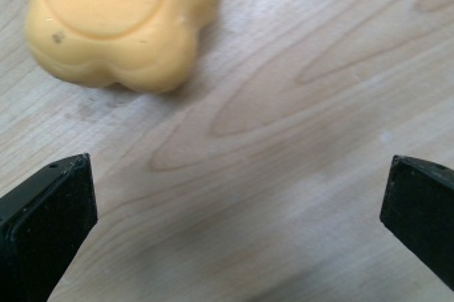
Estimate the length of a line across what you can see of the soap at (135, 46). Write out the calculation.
Real size ≈ 4.9 cm
Opposite edges: (28, 46), (197, 46)
Size in pixels = 197 - 28 = 169 px
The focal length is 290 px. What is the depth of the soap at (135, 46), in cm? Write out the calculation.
Distance from the camera = focal length · real size / size in pixels = 290 · 4.9 / 169 = 8.4 cm
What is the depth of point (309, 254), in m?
0.118
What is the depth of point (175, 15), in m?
0.079
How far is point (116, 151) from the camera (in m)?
0.116
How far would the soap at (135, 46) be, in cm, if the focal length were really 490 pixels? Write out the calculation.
Distance from the camera = focal length · real size / size in pixels = 490 · 4.9 / 169 = 14.2 cm
